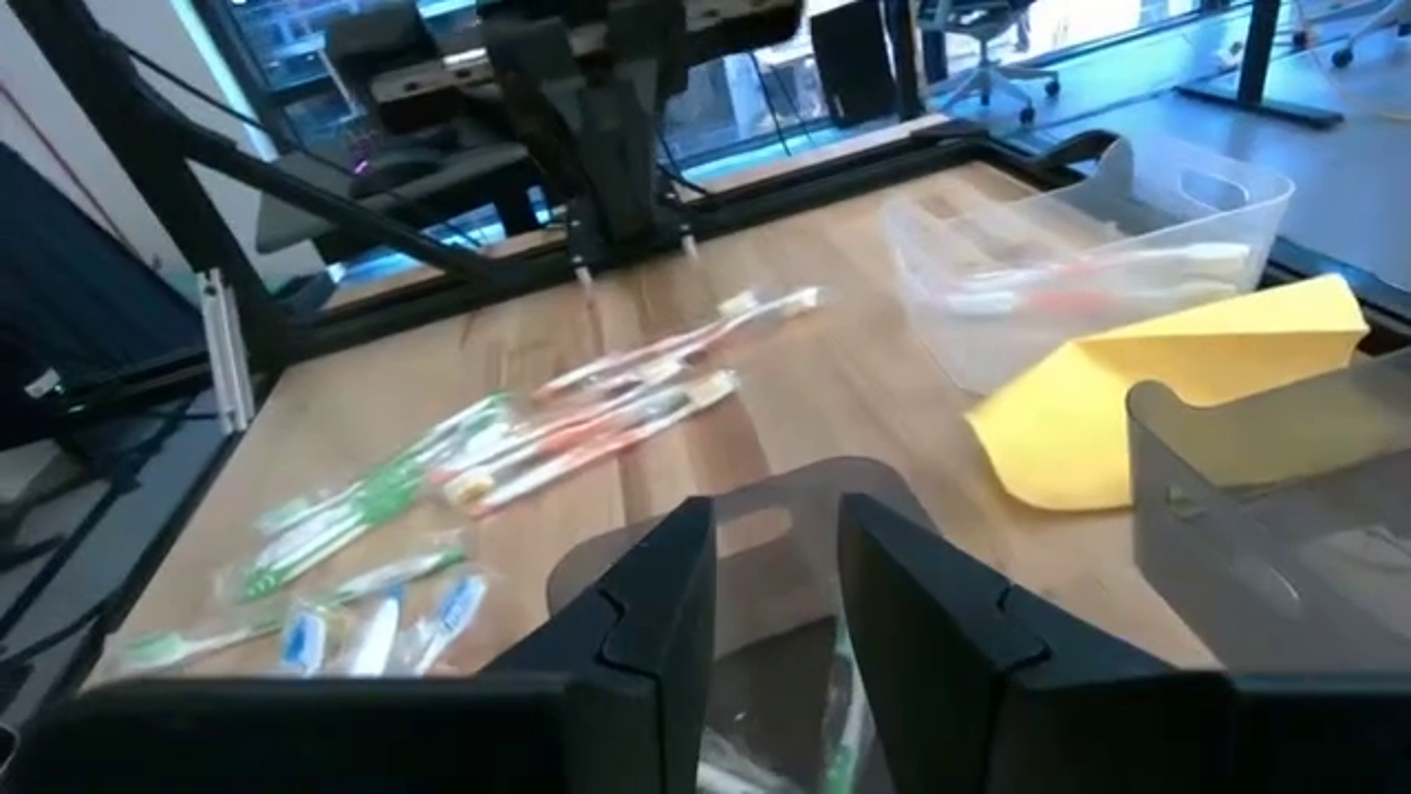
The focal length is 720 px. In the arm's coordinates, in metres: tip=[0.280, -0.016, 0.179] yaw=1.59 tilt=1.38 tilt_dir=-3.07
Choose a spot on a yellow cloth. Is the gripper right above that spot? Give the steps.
Yellow cloth: at (1251, 342)
Going straight down, the gripper lands: below the image
Offset right in the image ≈ 0.225 m
Offset up in the image ≈ 0.234 m
Image right, in the arm's axes = (cos(yaw), sin(yaw)) = (cos(1.59), sin(1.59)) = (-0.019, 1.000)
Image up, in the arm's axes = (-sin(yaw), cos(yaw)) = (-1.000, -0.019)
Move = offset right × image right + offset up × image up = 0.225 × (-0.019, 1.000) + 0.234 × (-1.000, -0.019) = (-0.238, 0.221) m
Target = tip + move = (0.280, -0.016) + (-0.238, 0.221) = (0.042, 0.205) m
Distance to move = √((-0.238)² + 0.221²) = 0.325 m
Lined up (within 0.02 m)? 0.325 ≥ 0.02, so no
